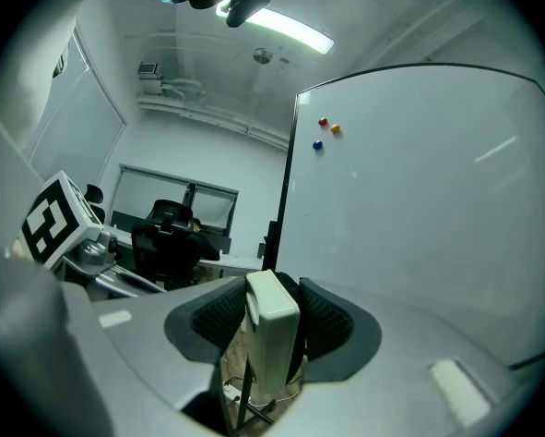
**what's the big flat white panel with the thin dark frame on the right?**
a whiteboard

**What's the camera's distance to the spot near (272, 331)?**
~0.072 meters

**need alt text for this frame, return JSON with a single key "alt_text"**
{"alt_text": "Fisheye view of a gripper holding a pale blocky object in an office, with a whiteboard on the right and a black-and-white patterned cube on the left"}

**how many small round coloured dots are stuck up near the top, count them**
There are three.

